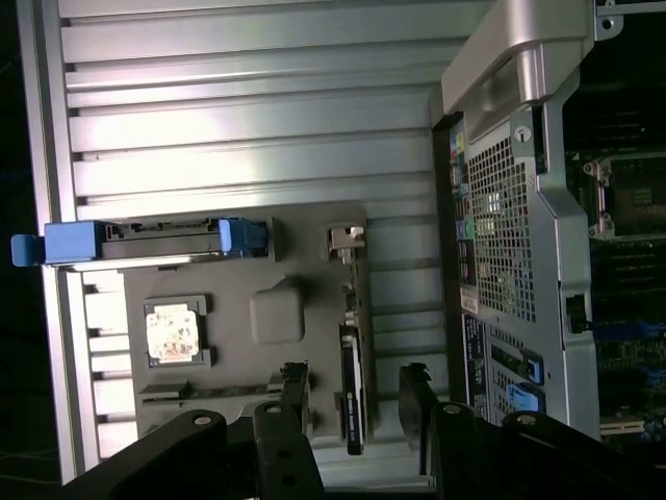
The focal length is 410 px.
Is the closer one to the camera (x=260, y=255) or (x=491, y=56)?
(x=491, y=56)

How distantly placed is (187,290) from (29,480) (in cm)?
131.8

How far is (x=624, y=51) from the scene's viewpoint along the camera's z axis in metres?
0.26

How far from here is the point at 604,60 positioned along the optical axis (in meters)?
0.28

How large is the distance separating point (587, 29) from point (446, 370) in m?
0.28

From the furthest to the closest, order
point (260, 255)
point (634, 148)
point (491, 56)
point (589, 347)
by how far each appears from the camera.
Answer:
point (634, 148) > point (260, 255) > point (491, 56) > point (589, 347)

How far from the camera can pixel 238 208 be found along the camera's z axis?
0.37 m

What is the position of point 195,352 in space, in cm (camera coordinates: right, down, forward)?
(-11.7, 8.3, 35.0)

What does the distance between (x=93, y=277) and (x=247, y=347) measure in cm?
15.4

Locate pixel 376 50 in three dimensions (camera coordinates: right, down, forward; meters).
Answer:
(0.040, -0.184, 0.366)

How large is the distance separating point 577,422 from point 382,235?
0.21 metres

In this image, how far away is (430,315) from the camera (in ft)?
1.22

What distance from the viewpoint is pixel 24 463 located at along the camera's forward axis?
1.21 meters

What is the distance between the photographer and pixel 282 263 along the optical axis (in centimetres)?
36.7

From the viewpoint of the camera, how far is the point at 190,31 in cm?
36.5

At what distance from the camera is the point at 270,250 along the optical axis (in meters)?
0.33

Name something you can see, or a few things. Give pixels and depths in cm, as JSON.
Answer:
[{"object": "gpu", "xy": [353, 391], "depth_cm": 29.3}, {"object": "grey holder", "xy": [276, 314], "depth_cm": 22.6}]

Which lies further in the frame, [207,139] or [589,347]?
[207,139]
